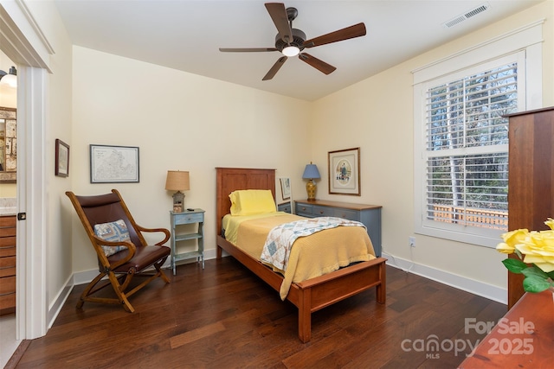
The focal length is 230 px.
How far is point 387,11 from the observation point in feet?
7.13

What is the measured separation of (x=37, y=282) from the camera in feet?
5.89

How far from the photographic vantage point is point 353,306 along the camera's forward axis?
225 centimetres

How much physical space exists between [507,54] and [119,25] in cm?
386

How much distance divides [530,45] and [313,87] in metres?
2.52

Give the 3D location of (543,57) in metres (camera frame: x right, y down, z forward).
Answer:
(2.35, -1.12, 2.07)

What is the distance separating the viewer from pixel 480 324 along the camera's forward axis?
197 centimetres

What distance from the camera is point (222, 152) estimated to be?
3717mm

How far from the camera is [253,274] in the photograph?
2.99 m

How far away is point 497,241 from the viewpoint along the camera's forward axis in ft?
7.59

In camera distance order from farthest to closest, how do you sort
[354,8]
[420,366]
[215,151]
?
[215,151] > [354,8] > [420,366]

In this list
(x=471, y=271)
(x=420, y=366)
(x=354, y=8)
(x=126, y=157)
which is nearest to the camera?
(x=420, y=366)

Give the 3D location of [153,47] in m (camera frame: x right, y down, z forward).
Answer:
(-1.46, -1.63, 2.77)

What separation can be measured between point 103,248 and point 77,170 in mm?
1137

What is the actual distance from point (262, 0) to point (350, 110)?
7.59ft

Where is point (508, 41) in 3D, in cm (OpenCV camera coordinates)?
(222, -137, 225)

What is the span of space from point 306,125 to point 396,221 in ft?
8.05

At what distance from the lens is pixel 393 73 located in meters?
3.24

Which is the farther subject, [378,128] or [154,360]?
[378,128]

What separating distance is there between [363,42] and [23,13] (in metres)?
2.89

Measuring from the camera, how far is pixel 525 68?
2160 mm

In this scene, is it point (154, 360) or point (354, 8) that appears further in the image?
point (354, 8)

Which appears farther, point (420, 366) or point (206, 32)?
point (206, 32)
